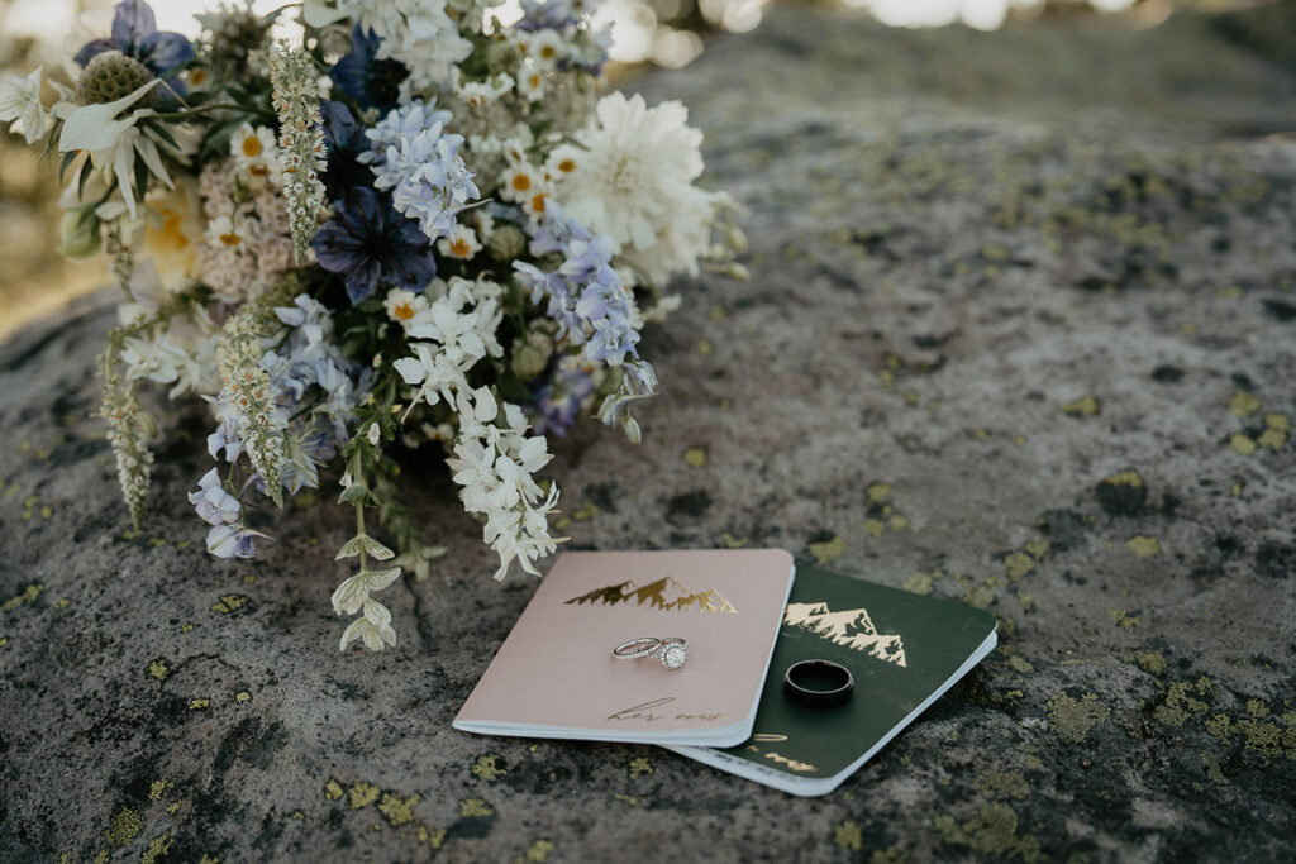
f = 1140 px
If you measured straight from the green vow book at (878, 666) to the white daisy flower at (642, 184) with a ruler, what would you get (centimeters)?
=> 21.1 cm
What's the physical length of the white trailing flower at (484, 424) (centimeters)?
=> 10.0 cm
What's the overall length of the pair of stacked books (centimeters)?
=> 16.4 cm
how wide the white daisy flower at (642, 184) is (centimeters)?
=> 7.7 cm
Work out which of the green vow book at (878, 666) and the white daisy flower at (642, 184) is closer to the camera.
=> the green vow book
